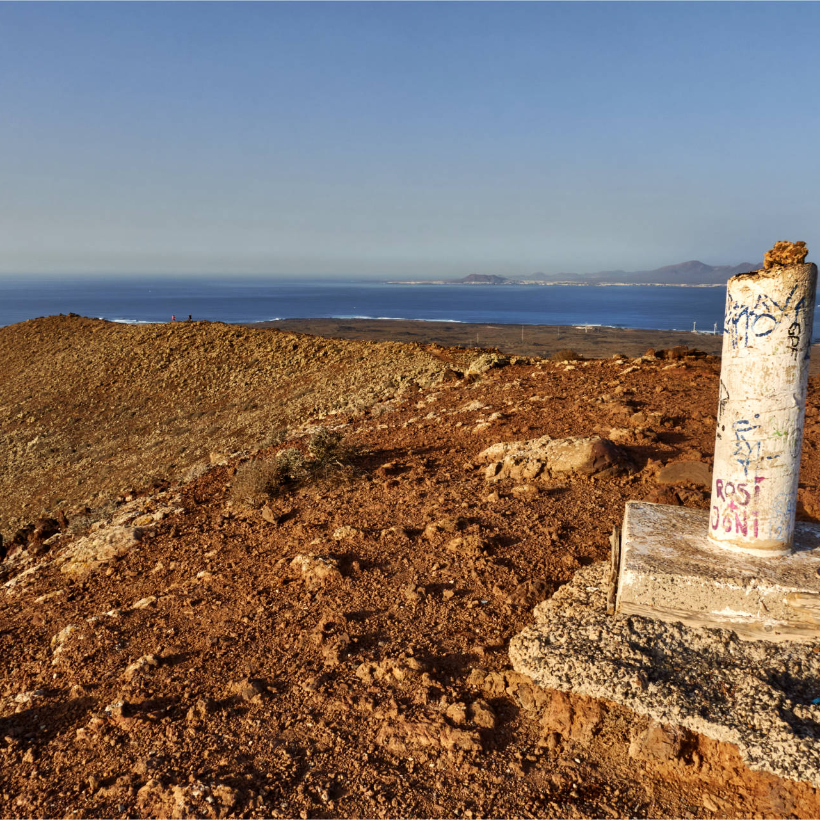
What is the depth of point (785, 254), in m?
4.023
